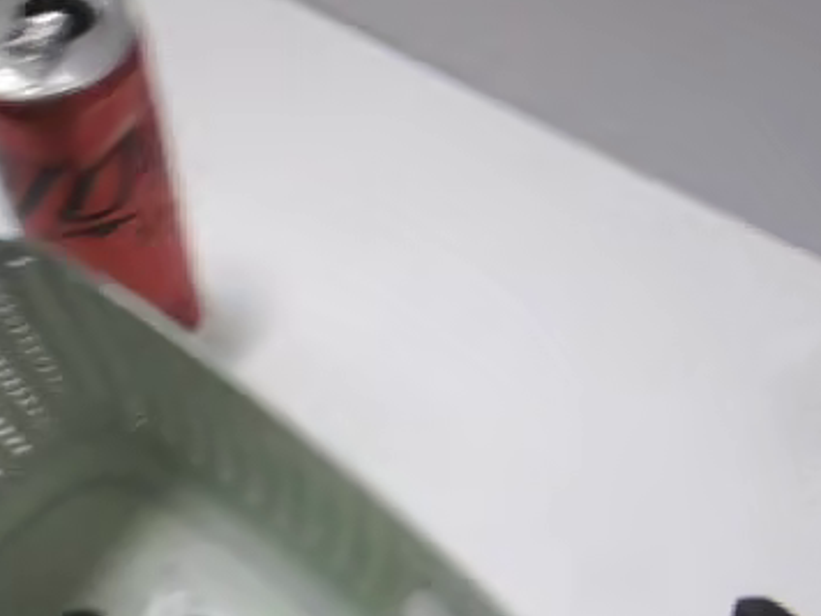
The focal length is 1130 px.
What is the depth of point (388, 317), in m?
0.43
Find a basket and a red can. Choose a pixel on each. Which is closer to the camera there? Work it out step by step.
Basket: at (111, 476), depth: about 37.6 cm
Red can: at (58, 95), depth: about 27.5 cm
Comparison: 27.5 < 37.6
Closer to the camera: red can
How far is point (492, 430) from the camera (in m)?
0.41
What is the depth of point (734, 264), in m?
0.44
